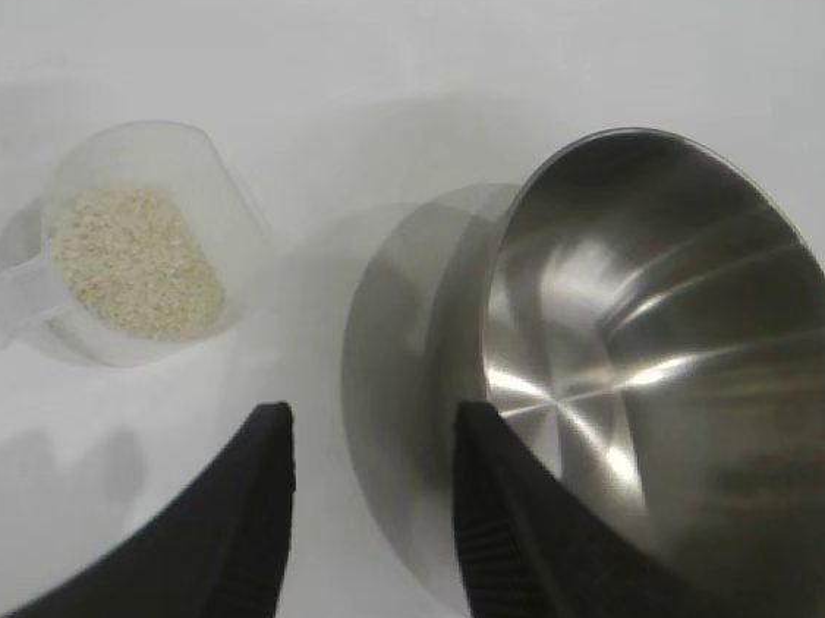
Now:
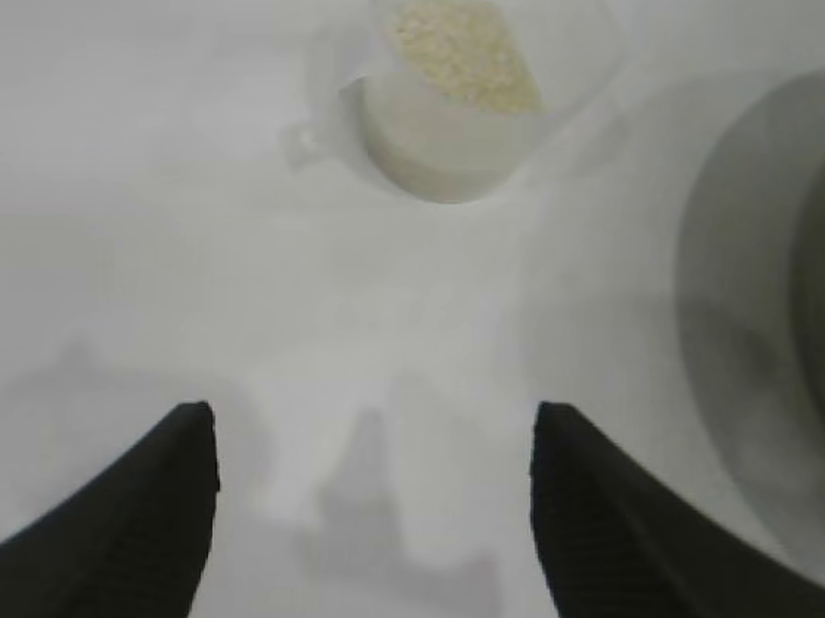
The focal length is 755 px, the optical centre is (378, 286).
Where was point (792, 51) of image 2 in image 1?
[413, 182]
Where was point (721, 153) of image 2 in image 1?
[370, 276]
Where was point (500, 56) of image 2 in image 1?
[175, 240]
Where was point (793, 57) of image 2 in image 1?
[414, 187]
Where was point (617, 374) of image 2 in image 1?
[310, 490]
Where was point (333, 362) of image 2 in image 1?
[43, 550]
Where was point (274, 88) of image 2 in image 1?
out of view
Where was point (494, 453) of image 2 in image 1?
hidden
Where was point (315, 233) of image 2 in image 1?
[5, 421]
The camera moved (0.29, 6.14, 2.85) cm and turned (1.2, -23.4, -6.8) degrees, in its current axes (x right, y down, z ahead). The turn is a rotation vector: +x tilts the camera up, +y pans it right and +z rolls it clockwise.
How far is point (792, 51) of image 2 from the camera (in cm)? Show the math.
Match in image 1: (413, 182)
Lens distortion: small
With the camera's turn undone = (413, 182) rotated by (-1.2, 23.4, 6.8) degrees = (759, 213)
Disparity in y = 213 - 51 = 162 px
Pixels from centre = 213 - 286 = -73 px
Depth = (focal length · move down - pixels from centre · move ahead) / disparity = (755 · 6.14 - (-73) · 2.85) / 162 = (4635.7 - (-208.05)) / 162 = 4843.75 / 162 = 29.9 cm
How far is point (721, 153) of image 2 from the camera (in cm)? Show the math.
Match in image 1: (370, 276)
Lens distortion: small
With the camera's turn undone = (370, 276) rotated by (-1.2, 23.4, 6.8) degrees = (695, 310)
Disparity in y = 310 - 153 = 157 px
Pixels from centre = 310 - 286 = 24 px
Depth = (focal length · move down - pixels from centre · move ahead) / disparity = (755 · 6.14 - 24 · 2.85) / 157 = (4635.7 - 68.4) / 157 = 4567.3 / 157 = 29.1 cm
